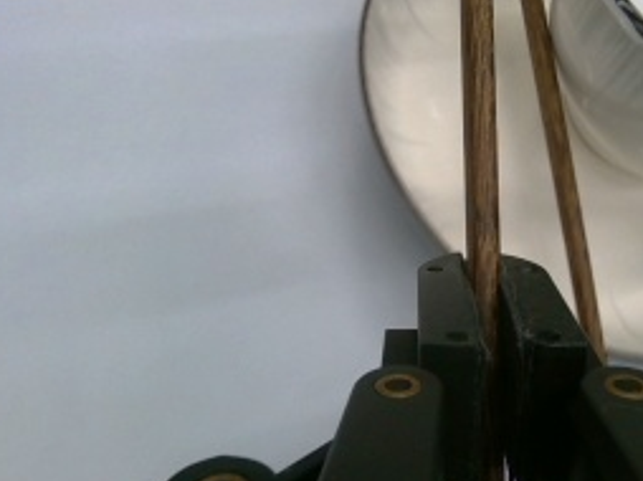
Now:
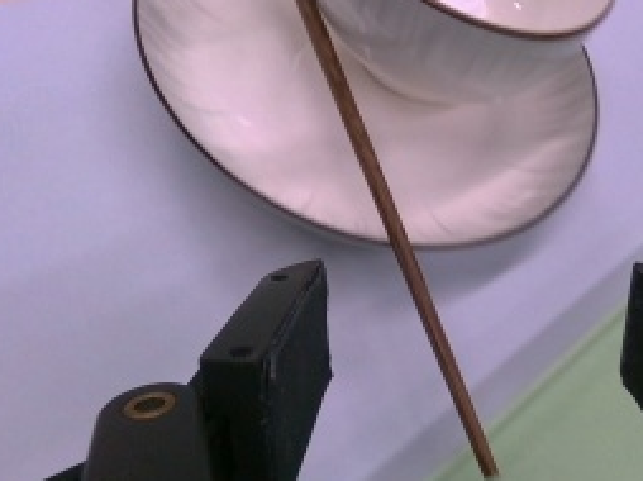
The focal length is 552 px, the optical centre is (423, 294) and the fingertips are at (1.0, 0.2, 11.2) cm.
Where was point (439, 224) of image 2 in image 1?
[620, 318]
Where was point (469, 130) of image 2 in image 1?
out of view
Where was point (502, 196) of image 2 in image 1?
out of view
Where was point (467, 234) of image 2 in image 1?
out of view
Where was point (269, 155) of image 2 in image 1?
[456, 201]
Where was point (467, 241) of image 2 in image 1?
out of view
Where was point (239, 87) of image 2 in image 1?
[438, 117]
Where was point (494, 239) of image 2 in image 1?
out of view
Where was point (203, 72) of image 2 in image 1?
[407, 94]
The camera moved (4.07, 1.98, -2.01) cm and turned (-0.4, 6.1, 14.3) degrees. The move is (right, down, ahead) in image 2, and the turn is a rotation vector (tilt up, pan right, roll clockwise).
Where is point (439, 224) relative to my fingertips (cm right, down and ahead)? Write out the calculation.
In image 1: (620, 318)
Lens distortion: small
With the camera's turn undone = (620, 318) rotated by (0.4, -6.1, -14.3) degrees = (556, 273)
Disparity in x = 556 - 439 = 117 px
Pixels from centre = 556 - 423 = 133 px
Depth = (focal length * move right - pixels from centre * move ahead) / disparity = (552 * 4.07 - 133 * (-2.01)) / 117 = (2246.64 - (-267.33)) / 117 = 2513.97 / 117 = 21.5 cm
Right of the camera = (x - centre x) * depth / focal length = (439 - 423) * 21.5 / 552 = 0.6 cm
Down from the camera = (y - centre y) * depth / focal length = (224 - 294) * 21.5 / 552 = -2.7 cm
Offset = (right, down, depth) - fingertips = (0.6, -2.7, 21.5) - (1.0, 0.2, 11.2) = (-0.4, -2.9, 10.3) cm
Would the fingertips close on that exact spot? no
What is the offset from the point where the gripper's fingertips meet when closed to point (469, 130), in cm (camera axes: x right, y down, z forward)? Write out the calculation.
In image 1: out of view, so can't triangulate
Depth ~ 23.9 cm
Right of the camera = (x - centre x) * depth / focal length = (469 - 423) * 23.9 / 552 = 2.0 cm
Down from the camera = (y - centre y) * depth / focal length = (130 - 294) * 23.9 / 552 = -7.1 cm
Offset = (right, down, depth) - fingertips = (2.0, -7.1, 23.9) - (1.0, 0.2, 11.2) = (1.0, -7.3, 12.7) cm
Would the fingertips close on that exact spot? no
